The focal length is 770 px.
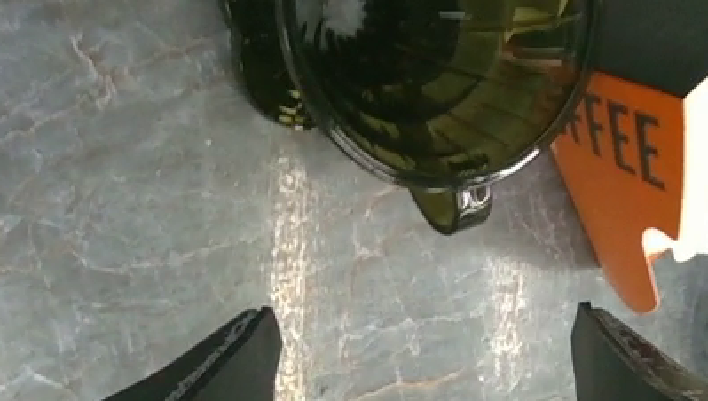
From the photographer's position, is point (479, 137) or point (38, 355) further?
point (38, 355)

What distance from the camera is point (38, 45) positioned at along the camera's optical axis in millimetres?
249

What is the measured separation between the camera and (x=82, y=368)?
0.272 meters

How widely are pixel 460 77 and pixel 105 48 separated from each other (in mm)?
117

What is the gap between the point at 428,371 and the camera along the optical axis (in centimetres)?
33.2

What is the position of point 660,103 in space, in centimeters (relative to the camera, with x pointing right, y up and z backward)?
(8.9, 2.8, -21.4)

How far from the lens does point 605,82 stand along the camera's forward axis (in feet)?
0.788

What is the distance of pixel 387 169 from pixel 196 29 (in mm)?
95

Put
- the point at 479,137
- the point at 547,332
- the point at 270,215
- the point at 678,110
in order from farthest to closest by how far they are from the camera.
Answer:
the point at 547,332 → the point at 270,215 → the point at 479,137 → the point at 678,110

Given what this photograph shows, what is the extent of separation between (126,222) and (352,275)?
8.9 centimetres

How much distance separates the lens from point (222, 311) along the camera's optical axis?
289 mm

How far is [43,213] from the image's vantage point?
258 mm

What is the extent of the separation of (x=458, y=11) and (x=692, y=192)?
4.09 inches

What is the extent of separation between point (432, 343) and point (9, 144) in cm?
18.0

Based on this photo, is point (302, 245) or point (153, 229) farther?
point (302, 245)

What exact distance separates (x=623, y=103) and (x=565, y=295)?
0.146 m

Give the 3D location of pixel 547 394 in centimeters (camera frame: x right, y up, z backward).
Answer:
(9.5, -9.5, -36.4)

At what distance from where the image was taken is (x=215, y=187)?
280 mm

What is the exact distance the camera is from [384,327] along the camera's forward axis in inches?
12.56

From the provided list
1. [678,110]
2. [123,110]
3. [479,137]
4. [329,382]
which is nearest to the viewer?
[678,110]

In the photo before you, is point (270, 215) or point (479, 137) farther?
point (270, 215)

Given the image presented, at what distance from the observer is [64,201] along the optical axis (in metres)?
0.260

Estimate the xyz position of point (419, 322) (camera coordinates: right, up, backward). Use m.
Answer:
(0.029, -0.052, -0.326)
